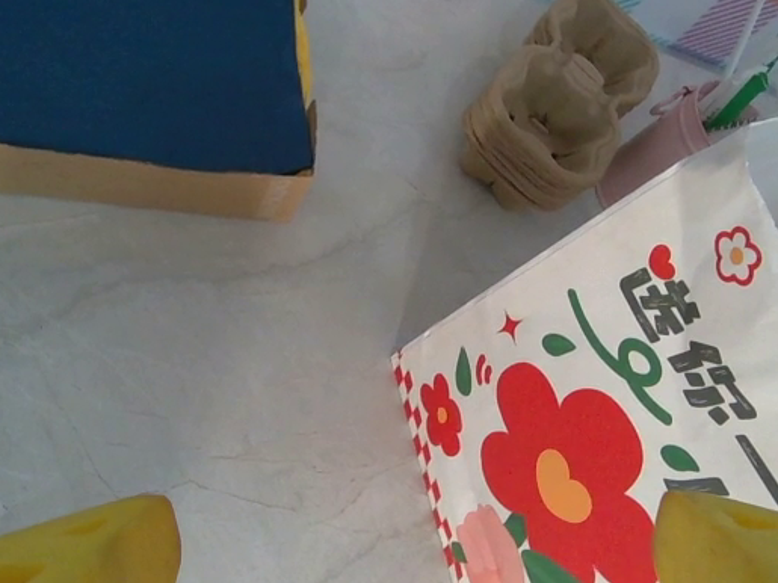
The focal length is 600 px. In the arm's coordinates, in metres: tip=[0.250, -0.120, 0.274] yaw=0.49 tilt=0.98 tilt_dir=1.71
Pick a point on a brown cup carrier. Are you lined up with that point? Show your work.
Brown cup carrier: at (547, 169)
Spot straight below the gripper: (180, 564)
Offset right in the picture ≈ 0.194 m
Offset up in the picture ≈ 0.250 m
Picture right, in the arm's axes = (cos(yaw), sin(yaw)) = (cos(0.49), sin(0.49)) = (0.882, 0.471)
Picture up, in the arm's axes = (-sin(yaw), cos(yaw)) = (-0.471, 0.882)
Move = offset right × picture right + offset up × picture up = 0.194 × (0.882, 0.471) + 0.250 × (-0.471, 0.882) = (0.053, 0.312) m
Goal = tip + move = (0.250, -0.120) + (0.053, 0.312) = (0.303, 0.192) m
Length of the move = √(0.053² + 0.312²) = 0.316 m
Lined up (within 0.02 m)? 0.316 ≥ 0.02, so no
